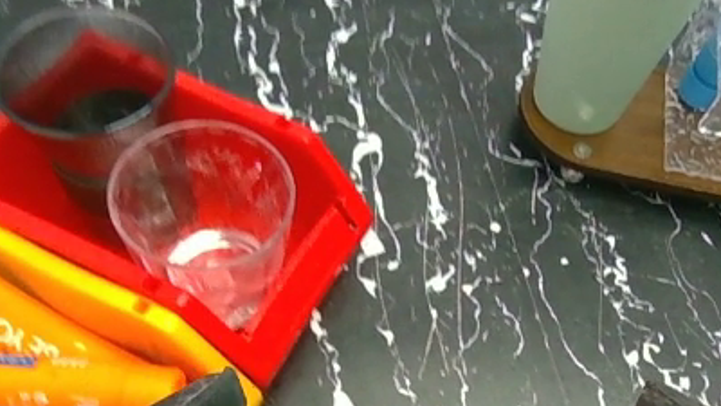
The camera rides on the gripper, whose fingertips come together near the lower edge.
[request] Is the fingertip distance to the dark cup near (85,74) shorter than 400mm? (Y/N)
[reply] Y
